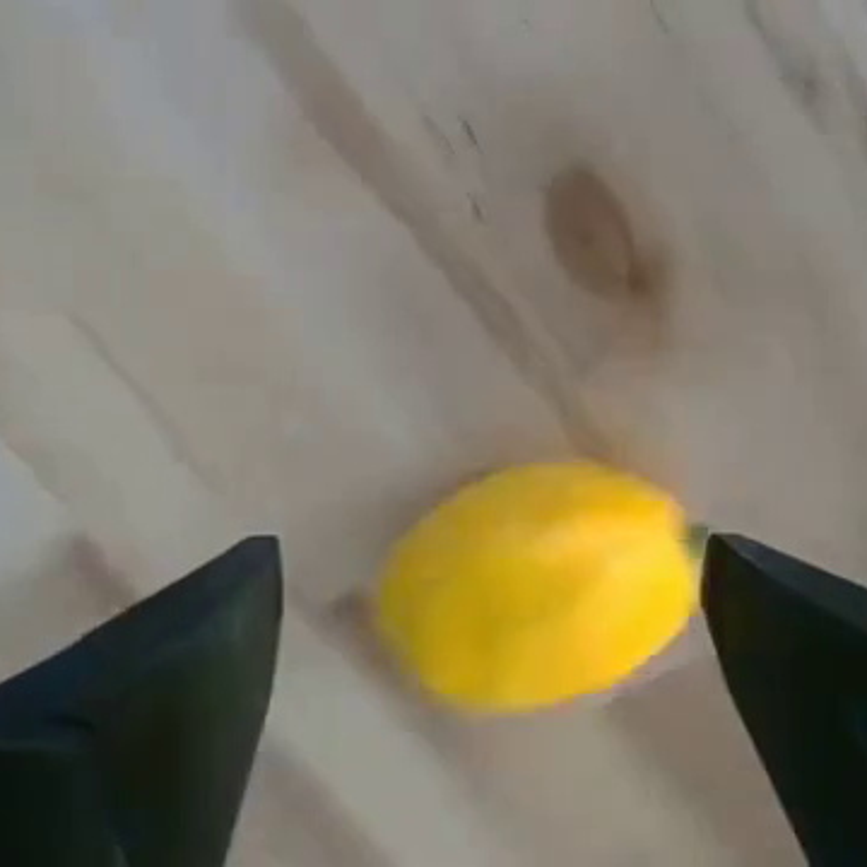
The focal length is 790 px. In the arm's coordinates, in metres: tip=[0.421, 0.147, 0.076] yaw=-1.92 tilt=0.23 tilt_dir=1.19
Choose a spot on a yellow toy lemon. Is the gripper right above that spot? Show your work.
Yellow toy lemon: at (540, 581)
Going straight down, the gripper lands at: (556, 402)
Offset right in the image ≈ 0.002 m
Offset up in the image ≈ -0.023 m
Image right, in the arm's axes = (cos(yaw), sin(yaw)) = (cos(-1.92), sin(-1.92)) = (-0.342, -0.940)
Image up, in the arm's axes = (-sin(yaw), cos(yaw)) = (0.940, -0.342)
Move = offset right · image right + offset up · image up = 0.002 · (-0.342, -0.940) + (-0.023) · (0.940, -0.342) = (-0.022, 0.006) m
Target = tip + move = (0.421, 0.147) + (-0.022, 0.006) = (0.399, 0.153) m
Length of the move = √((-0.022)² + 0.006²) = 0.023 m
Lined up (within 0.02 m)? 0.023 ≥ 0.02, so no
